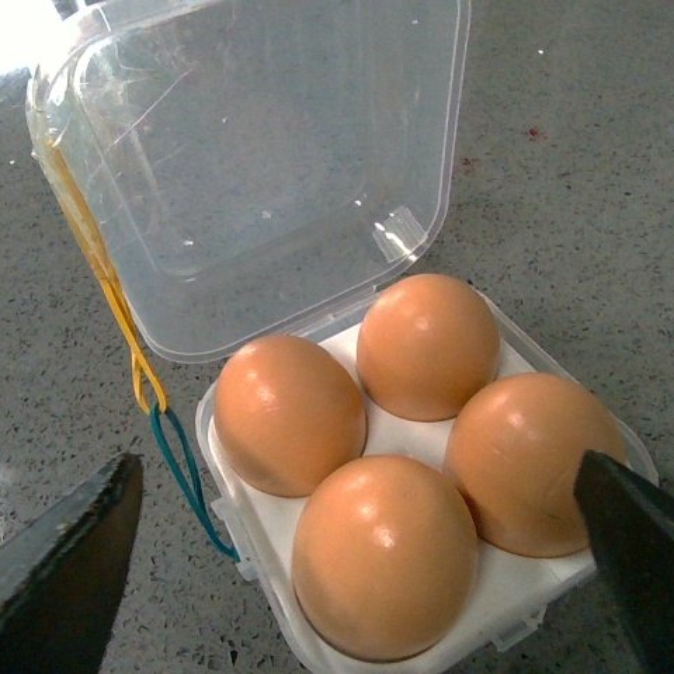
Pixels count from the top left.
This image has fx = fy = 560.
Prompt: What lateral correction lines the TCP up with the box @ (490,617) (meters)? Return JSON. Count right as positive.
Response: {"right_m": 0.033}

